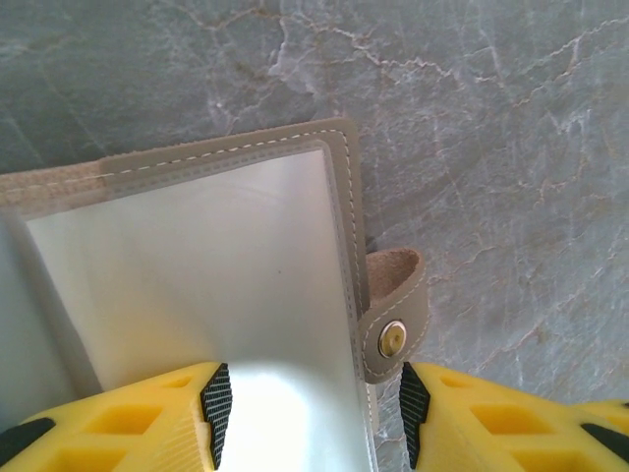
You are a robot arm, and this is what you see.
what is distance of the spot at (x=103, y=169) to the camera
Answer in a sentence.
From the lens, the spot at (x=103, y=169) is about 2.9 inches away.

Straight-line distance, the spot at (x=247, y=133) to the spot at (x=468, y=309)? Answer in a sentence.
The segment joining the spot at (x=247, y=133) and the spot at (x=468, y=309) has a length of 4.4 inches.

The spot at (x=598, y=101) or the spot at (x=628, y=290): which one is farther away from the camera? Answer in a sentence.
As for the spot at (x=598, y=101) and the spot at (x=628, y=290), the farther away is the spot at (x=628, y=290).

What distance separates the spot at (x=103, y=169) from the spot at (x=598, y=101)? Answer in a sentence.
The vector from the spot at (x=103, y=169) to the spot at (x=598, y=101) has a length of 8.1 inches.

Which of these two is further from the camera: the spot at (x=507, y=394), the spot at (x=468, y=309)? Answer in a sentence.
Of the spot at (x=507, y=394) and the spot at (x=468, y=309), the more distant from the viewpoint is the spot at (x=468, y=309).

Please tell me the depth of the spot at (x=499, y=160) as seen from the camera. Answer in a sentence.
The distance between the lens and the spot at (x=499, y=160) is 5.7 inches.

